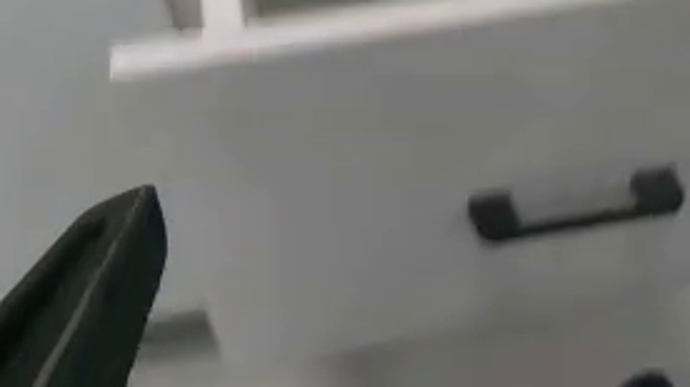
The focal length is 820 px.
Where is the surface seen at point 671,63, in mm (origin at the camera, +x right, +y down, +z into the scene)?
(125, -50, 302)

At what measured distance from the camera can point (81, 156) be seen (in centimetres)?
55.3

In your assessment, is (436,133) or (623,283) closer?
(436,133)

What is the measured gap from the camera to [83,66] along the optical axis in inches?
19.74

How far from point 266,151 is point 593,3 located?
0.13 metres

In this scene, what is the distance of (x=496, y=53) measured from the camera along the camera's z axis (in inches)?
11.26

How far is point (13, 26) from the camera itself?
1.559ft

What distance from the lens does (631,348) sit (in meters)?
0.74

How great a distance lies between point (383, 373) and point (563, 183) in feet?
1.41

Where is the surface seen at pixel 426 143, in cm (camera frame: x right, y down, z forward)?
(3.2, -2.0, 31.7)

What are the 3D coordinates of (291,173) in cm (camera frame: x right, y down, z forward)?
(-2.0, -0.8, 31.8)

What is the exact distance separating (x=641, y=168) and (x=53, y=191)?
1.303 feet

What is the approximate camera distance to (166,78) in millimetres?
276

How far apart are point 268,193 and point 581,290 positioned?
18.9 centimetres

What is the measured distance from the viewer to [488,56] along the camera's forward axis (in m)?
0.29

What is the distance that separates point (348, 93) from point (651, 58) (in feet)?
0.38

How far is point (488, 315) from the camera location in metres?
0.42

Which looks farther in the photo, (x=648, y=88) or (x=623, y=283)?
(x=623, y=283)

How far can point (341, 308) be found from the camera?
1.292 feet

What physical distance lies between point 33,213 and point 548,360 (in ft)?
1.51
